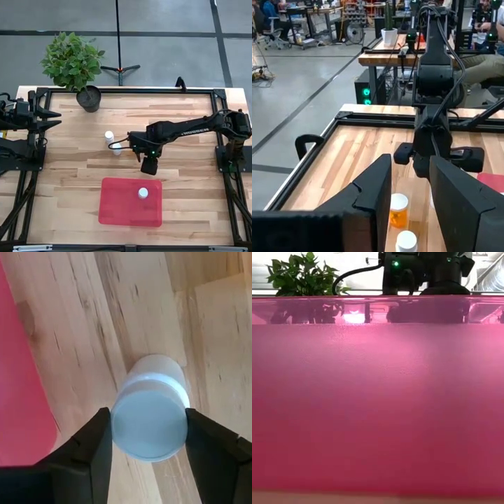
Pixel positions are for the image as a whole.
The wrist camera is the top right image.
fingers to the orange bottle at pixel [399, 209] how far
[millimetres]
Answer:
393
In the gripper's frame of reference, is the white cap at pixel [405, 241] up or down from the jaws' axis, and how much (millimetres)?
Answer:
down 274
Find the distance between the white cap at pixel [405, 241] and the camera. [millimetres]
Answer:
405
